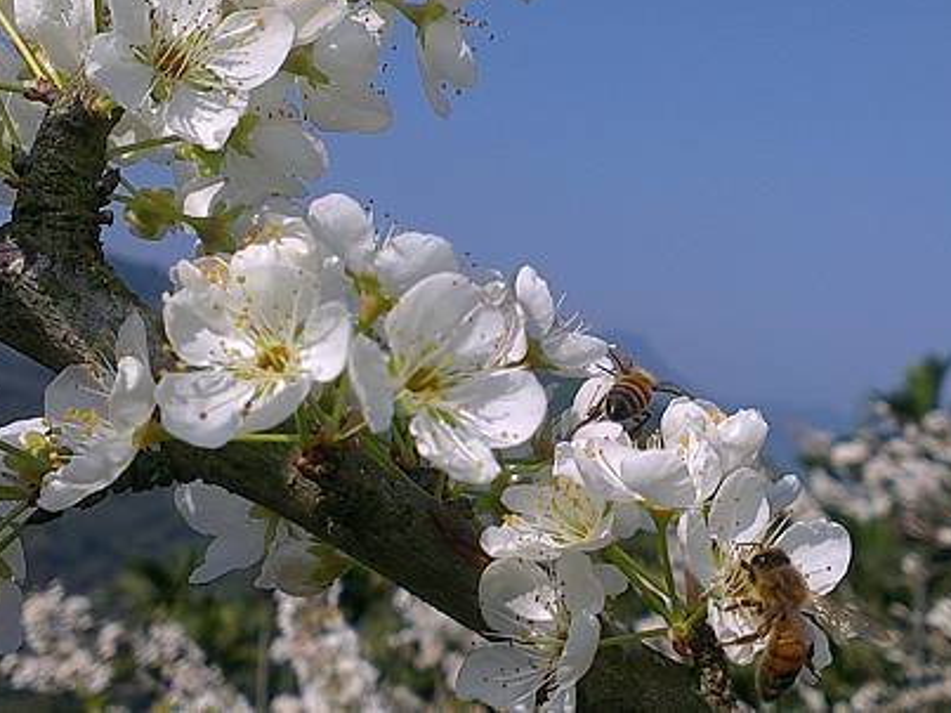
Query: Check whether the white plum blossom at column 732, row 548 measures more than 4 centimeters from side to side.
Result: No.
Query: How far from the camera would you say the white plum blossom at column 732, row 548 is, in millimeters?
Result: 183 millimeters.
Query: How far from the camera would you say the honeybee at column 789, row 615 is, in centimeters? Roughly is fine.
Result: 19 centimeters.
